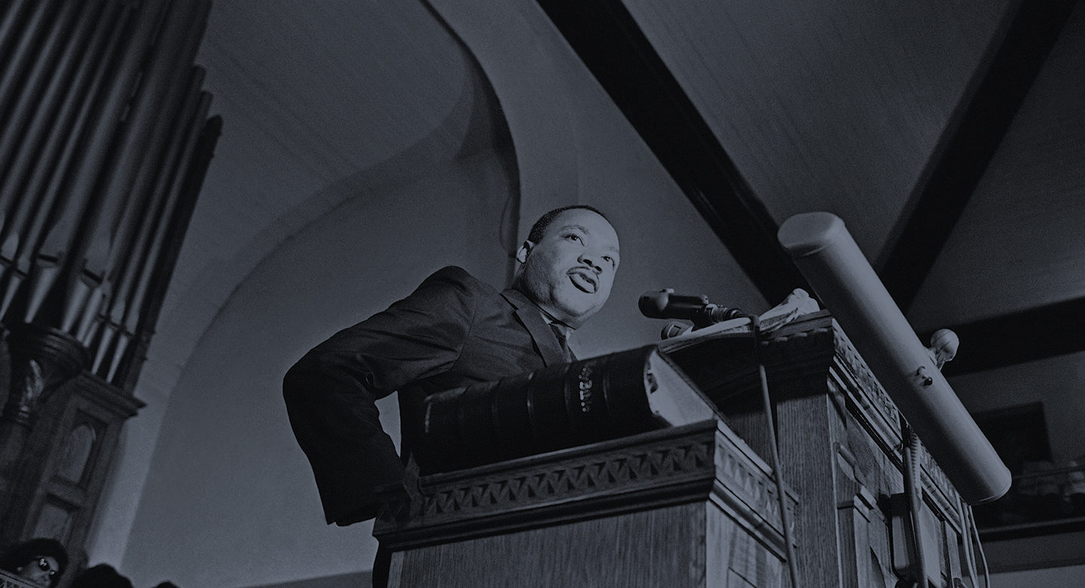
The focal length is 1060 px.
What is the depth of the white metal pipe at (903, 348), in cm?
100.3
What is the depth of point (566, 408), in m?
0.984
